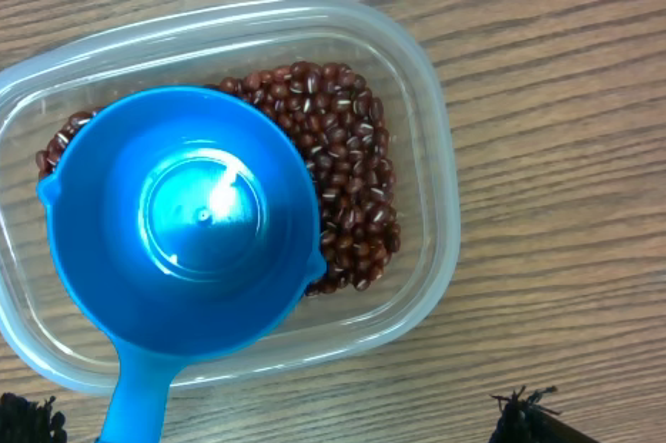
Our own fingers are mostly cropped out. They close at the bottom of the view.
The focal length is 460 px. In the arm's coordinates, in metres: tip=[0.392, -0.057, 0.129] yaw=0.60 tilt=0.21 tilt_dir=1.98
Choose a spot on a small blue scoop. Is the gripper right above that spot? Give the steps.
Small blue scoop: pixel (178, 197)
Spot straight below the gripper: (267, 322)
Offset right in the picture ≈ -0.033 m
Offset up in the picture ≈ 0.036 m
Picture right, in the arm's axes = (cos(yaw), sin(yaw)) = (cos(0.60), sin(0.60)) = (0.825, 0.565)
Picture up, in the arm's axes = (-sin(yaw), cos(yaw)) = (-0.565, 0.825)
Move = offset right * picture right + offset up * picture up = -0.033 * (0.825, 0.565) + 0.036 * (-0.565, 0.825) = (-0.048, 0.011) m
Target = tip + move = (0.392, -0.057) + (-0.048, 0.011) = (0.344, -0.046) m
Distance to move = sqrt((-0.048)^2 + 0.011^2) = 0.049 m
Lined up (within 0.02 m)? 0.049 >= 0.02, so no
